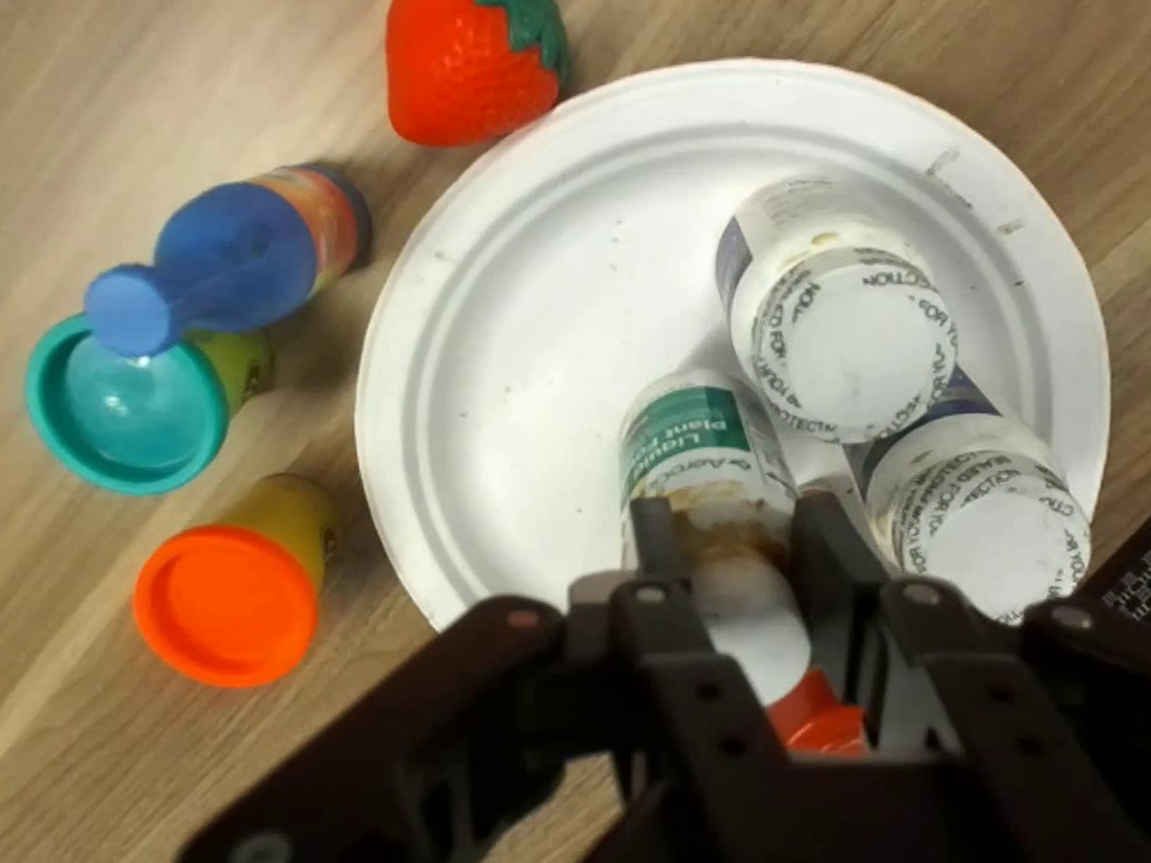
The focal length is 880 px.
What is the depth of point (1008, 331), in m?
0.25
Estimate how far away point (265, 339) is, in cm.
27.1
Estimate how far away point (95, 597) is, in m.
0.32
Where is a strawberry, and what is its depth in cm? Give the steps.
Location: (468, 72)
Edge pixels: (386, 73), (567, 73)
Size in the image = 567 − 386 = 181 px
True size ≈ 4.4 cm
Distance = focal length × true size / size in the image = 880 × 4.4 / 181 = 21.4 cm
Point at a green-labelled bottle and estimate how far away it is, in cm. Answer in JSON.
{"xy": [692, 422], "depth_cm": 20.2}
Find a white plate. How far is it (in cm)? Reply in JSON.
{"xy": [519, 384], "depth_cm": 27.6}
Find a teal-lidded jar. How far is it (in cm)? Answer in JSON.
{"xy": [127, 412], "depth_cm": 23.5}
